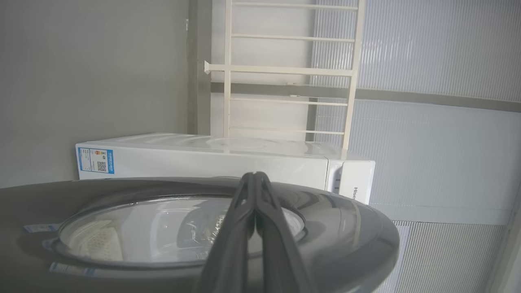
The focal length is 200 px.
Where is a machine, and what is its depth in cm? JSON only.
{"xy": [203, 158], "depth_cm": 49.3}
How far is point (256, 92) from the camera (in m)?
1.180
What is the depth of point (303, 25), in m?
1.070
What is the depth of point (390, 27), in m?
1.075
